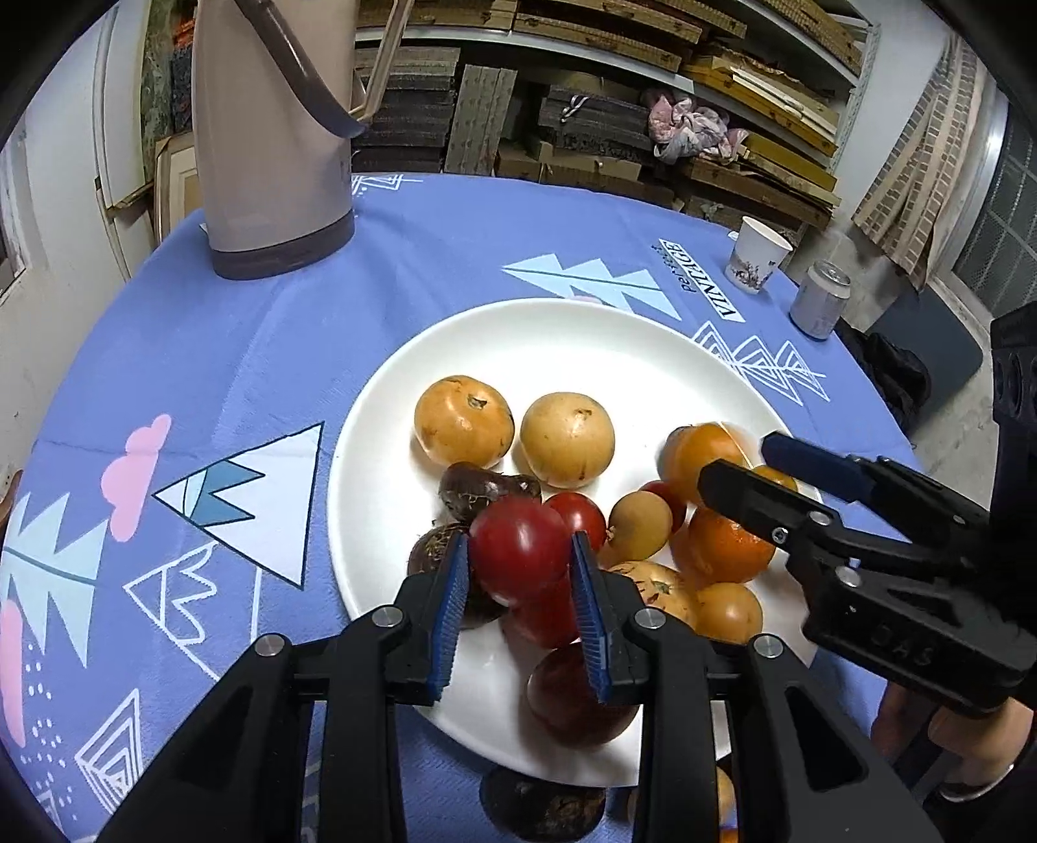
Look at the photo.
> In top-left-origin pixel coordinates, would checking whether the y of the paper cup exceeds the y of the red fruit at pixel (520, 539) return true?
no
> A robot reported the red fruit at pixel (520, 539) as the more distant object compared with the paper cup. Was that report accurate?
no
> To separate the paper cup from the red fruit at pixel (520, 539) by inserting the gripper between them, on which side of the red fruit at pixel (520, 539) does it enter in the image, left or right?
right
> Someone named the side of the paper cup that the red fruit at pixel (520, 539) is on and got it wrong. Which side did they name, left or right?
right
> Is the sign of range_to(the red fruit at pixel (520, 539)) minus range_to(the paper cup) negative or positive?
negative
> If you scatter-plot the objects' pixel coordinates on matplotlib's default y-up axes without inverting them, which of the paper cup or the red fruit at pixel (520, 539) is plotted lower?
the paper cup
